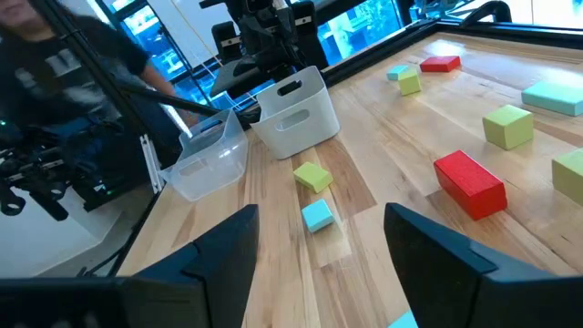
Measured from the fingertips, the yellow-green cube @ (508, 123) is 10.8 inches away.
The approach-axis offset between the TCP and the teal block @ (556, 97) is 8.7 inches.
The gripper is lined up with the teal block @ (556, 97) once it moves 10.4 inches right and 0.5 inches up.
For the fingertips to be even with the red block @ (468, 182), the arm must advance 5.4 inches.
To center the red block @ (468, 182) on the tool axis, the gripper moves 5.4 inches right and 1.9 inches down.
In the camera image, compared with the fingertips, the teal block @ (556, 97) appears higher.
